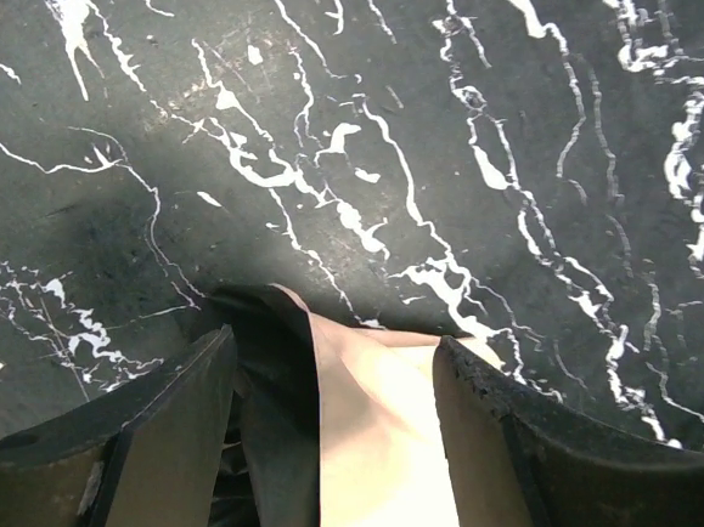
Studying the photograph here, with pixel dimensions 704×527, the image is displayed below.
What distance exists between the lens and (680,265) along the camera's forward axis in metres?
0.32

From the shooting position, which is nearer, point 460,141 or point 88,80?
point 88,80

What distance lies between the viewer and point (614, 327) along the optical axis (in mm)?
305

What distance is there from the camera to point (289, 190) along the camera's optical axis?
221 millimetres

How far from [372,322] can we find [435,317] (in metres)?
0.03

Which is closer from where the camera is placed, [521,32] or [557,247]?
[521,32]

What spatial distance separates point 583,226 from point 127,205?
0.23m

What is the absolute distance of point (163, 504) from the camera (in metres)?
0.09

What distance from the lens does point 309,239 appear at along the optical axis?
0.23 m

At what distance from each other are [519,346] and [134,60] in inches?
8.91

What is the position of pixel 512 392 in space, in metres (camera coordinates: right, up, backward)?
(0.030, -0.024, -0.097)

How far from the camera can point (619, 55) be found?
0.27 m

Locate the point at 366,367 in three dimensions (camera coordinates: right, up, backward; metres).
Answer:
(0.006, -0.043, -0.218)

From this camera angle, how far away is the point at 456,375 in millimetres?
119

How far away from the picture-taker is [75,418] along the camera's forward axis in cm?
8.2

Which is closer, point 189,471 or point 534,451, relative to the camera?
point 534,451

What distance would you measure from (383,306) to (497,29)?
0.451ft

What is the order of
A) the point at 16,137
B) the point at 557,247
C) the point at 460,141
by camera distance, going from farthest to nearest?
the point at 557,247 > the point at 460,141 > the point at 16,137

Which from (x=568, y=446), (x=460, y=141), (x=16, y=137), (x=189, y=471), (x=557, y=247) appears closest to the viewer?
(x=568, y=446)

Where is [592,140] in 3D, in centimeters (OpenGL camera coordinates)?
(12.4, 6.4, -27.4)

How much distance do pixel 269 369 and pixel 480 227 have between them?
12.2 centimetres

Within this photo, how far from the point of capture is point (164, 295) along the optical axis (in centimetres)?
21.1

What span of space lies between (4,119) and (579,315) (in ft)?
0.93
